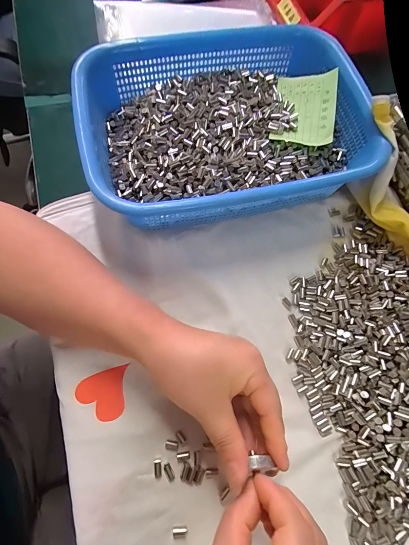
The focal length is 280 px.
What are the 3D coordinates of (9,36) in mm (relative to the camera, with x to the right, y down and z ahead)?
(-427, -517, 620)

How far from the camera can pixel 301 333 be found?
273mm

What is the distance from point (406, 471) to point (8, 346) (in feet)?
1.603

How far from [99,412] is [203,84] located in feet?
1.161

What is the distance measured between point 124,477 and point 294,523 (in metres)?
0.137

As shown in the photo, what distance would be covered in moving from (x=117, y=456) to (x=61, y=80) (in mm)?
432

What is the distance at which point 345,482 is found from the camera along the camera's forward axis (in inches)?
9.24

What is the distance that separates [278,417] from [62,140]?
0.388 m

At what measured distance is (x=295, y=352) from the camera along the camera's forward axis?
0.266 metres

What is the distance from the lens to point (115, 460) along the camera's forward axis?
22.7cm

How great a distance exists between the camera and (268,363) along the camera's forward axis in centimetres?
26.5

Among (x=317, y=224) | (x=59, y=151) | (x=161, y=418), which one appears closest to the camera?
(x=161, y=418)

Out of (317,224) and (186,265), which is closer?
(186,265)

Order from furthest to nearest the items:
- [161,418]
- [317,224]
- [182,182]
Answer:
[317,224], [182,182], [161,418]

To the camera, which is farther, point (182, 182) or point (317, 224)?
point (317, 224)

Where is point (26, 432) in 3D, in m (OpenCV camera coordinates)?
(-0.229, 0.206, 0.360)

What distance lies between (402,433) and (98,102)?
42.3 cm

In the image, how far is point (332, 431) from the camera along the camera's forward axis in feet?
0.806

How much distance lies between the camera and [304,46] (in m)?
0.314

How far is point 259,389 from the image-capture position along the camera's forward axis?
7.60 inches

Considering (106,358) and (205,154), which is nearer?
(106,358)

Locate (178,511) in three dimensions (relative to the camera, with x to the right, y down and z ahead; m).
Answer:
(-0.021, 0.189, 0.221)

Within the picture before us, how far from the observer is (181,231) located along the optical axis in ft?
0.985
